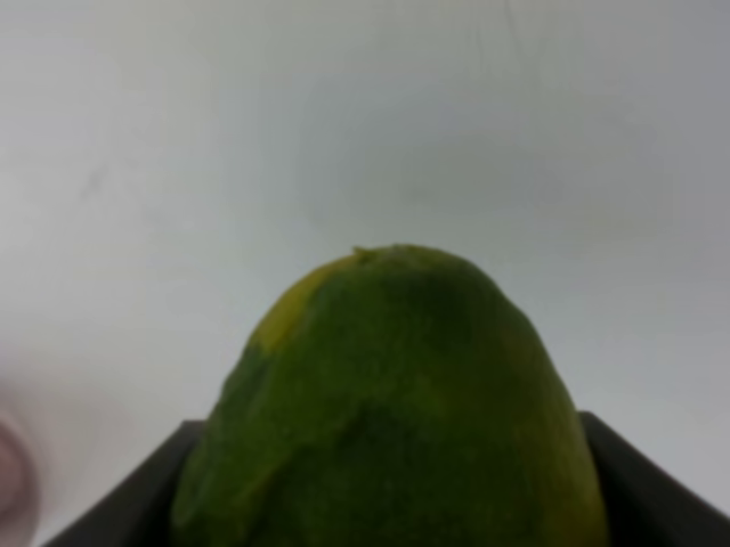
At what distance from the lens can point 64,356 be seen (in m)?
0.199

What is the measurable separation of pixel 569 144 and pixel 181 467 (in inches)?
5.19

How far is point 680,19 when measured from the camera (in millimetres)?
174

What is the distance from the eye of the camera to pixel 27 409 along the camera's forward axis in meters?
0.203

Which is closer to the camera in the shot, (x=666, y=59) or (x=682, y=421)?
(x=666, y=59)

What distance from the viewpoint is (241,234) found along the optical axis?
0.189 meters

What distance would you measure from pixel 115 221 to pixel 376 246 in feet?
0.233

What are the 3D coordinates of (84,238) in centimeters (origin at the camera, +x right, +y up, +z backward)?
(-7.6, 1.1, -18.9)

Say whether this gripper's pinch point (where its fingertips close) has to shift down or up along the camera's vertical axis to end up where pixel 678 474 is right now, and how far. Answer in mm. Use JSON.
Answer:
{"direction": "down", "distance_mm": 29}

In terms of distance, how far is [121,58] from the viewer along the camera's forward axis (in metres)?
0.175

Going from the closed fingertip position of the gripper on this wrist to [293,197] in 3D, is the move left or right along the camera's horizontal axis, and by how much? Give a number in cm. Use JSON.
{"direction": "left", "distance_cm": 2.4}

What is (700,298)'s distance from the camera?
7.67 inches

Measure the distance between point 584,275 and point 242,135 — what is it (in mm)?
101

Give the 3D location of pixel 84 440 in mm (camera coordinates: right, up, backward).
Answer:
(-83, -48, -206)

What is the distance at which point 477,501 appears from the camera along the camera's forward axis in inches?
2.98

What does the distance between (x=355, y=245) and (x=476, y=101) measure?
0.049 meters

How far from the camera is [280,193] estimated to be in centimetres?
18.6

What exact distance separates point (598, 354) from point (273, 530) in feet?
0.478

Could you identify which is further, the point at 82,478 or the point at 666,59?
the point at 82,478

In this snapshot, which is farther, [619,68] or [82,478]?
[82,478]

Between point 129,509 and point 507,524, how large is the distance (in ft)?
0.154

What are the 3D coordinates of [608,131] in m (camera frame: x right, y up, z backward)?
(0.064, 0.038, -0.182)

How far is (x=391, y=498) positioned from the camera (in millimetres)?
76

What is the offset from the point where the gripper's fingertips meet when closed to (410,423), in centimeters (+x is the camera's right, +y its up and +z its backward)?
(0.0, 1.4, 4.2)

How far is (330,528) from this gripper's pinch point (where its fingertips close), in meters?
0.046
